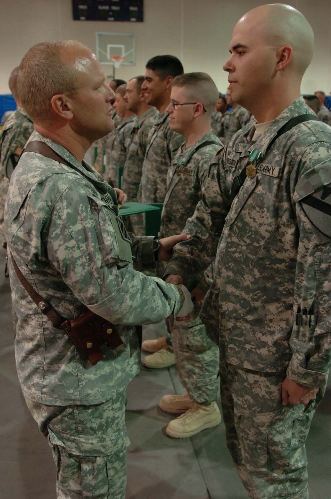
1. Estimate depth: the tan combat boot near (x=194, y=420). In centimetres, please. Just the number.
291.0
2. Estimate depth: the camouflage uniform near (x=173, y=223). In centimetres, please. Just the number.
312.6
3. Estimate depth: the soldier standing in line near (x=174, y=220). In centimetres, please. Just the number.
311.3
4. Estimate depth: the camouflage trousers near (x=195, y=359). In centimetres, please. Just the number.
290.8
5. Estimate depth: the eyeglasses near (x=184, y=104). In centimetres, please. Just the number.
304.4
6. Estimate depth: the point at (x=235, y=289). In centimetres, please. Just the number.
216.7
